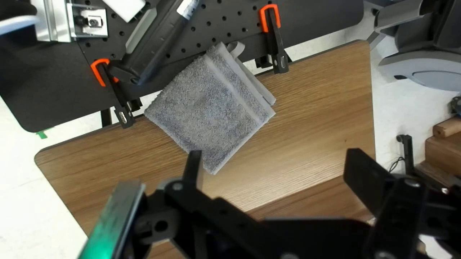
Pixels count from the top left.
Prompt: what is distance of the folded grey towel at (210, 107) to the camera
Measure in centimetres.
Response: 46.4 cm

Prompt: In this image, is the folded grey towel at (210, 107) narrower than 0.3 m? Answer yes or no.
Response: yes

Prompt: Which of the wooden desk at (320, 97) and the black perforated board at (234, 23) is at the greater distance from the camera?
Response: the wooden desk

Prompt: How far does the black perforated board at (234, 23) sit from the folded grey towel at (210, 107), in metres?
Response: 0.143 m

